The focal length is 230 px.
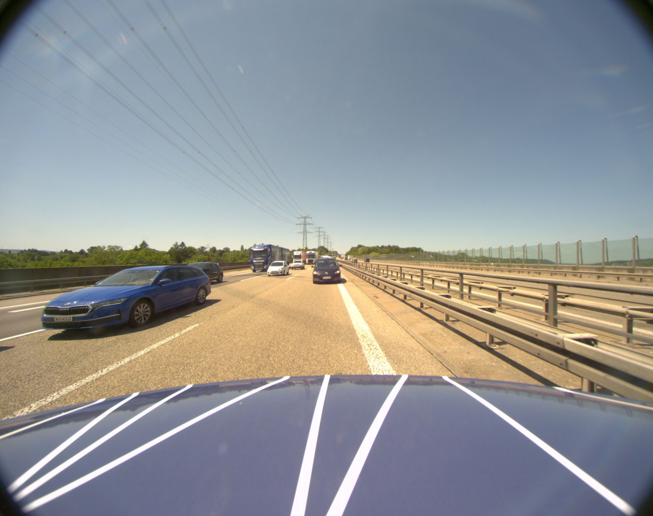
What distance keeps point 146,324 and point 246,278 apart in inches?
619

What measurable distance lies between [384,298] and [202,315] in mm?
6333

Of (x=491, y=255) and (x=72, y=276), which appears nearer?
(x=72, y=276)

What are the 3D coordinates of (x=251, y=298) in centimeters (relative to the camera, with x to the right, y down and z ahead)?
(-338, 169, 1015)

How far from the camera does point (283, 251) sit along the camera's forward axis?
4247 centimetres

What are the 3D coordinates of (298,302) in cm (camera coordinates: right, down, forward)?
(-112, 162, 879)

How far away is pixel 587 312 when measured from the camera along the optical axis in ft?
14.4

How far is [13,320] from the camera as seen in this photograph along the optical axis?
7211 mm

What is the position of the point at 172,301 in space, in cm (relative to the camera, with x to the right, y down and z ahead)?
(-451, 119, 667)

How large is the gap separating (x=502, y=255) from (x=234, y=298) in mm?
35728

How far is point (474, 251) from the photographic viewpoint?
37778 millimetres

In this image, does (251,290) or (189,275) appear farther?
(251,290)

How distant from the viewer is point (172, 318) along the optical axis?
6.95 metres

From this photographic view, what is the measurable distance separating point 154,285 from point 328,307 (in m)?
5.01

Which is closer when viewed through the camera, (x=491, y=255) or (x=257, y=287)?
(x=257, y=287)

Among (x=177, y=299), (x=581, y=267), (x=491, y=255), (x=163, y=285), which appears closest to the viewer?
(x=163, y=285)

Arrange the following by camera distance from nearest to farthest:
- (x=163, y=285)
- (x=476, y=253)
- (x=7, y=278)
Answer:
1. (x=163, y=285)
2. (x=7, y=278)
3. (x=476, y=253)

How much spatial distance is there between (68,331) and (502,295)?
389 inches

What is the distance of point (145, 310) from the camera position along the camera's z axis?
573 cm

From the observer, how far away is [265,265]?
103ft

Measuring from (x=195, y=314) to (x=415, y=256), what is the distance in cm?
6335

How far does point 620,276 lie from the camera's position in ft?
58.3

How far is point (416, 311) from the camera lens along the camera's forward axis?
665cm
